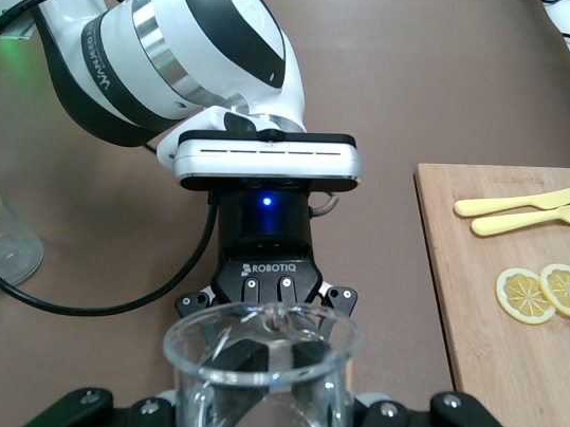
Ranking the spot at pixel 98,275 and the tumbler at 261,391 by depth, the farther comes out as the spot at pixel 98,275.
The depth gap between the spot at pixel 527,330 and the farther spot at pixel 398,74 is 28 centimeters.
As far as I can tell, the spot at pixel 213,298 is 25 centimeters from the camera.
